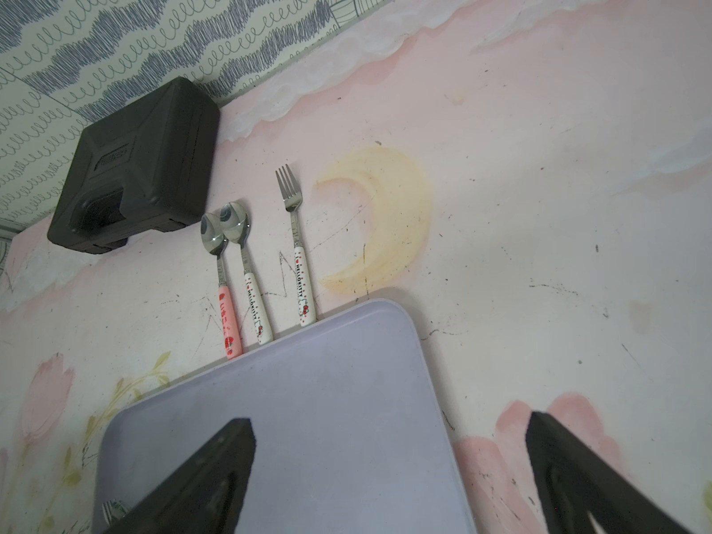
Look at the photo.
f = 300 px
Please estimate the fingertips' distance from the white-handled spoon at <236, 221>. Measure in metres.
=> 0.332 m
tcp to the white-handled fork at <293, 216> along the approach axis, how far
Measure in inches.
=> 10.2 in
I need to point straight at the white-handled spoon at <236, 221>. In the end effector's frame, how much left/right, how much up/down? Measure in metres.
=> 0.183 m to the left, 0.031 m down
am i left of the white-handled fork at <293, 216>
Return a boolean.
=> false
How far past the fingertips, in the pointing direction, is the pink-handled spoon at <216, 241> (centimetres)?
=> 27.6 cm
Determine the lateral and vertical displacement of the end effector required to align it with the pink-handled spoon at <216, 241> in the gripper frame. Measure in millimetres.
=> 213 mm to the left, 55 mm down
